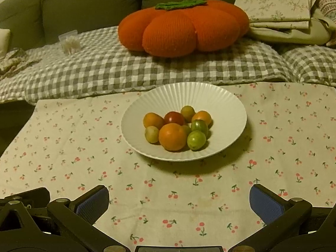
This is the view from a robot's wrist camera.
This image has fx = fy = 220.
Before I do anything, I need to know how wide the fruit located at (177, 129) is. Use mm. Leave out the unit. 41
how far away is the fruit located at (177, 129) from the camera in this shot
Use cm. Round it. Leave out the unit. 32
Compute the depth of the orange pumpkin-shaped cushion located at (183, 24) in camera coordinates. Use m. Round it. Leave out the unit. 0.46
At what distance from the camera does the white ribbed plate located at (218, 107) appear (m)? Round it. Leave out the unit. 0.40
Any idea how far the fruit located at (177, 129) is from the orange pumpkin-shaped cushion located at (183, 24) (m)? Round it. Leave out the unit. 0.28
